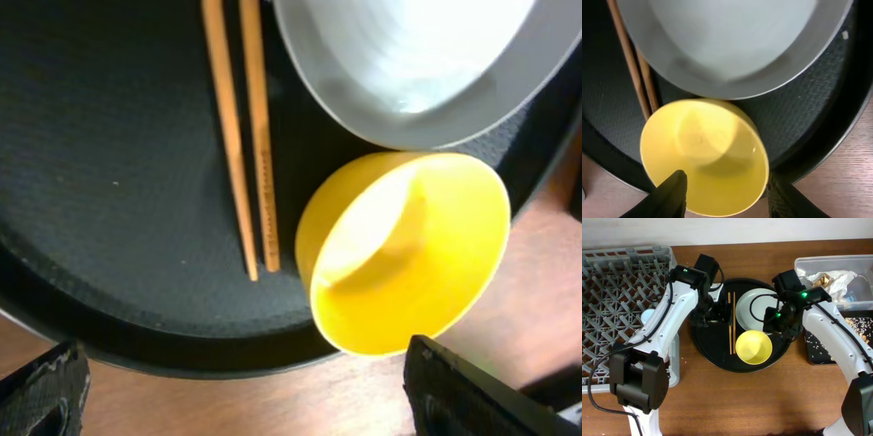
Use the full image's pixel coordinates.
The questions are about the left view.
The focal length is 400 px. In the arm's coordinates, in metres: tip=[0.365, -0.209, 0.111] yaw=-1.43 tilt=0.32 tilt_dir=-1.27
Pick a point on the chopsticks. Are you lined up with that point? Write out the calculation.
Chopsticks: at (259, 144)
Where the gripper would land: (175, 196)
Error right in the image ≈ 0.042 m
Error up in the image ≈ 0.025 m
Image right, in the arm's axes = (cos(yaw), sin(yaw)) = (cos(-1.43), sin(-1.43)) = (0.140, -0.990)
Image up, in the arm's axes = (-sin(yaw), cos(yaw)) = (0.990, 0.140)
Move = error right × image right + error up × image up = 0.042 × (0.140, -0.990) + 0.025 × (0.990, 0.140) = (0.031, -0.038) m
New position = tip + move = (0.365, -0.209) + (0.031, -0.038) = (0.396, -0.247) m
Length of the move = √(0.031² + (-0.038)²) = 0.049 m
Lined up (within 0.02 m)? 0.049 ≥ 0.02, so no
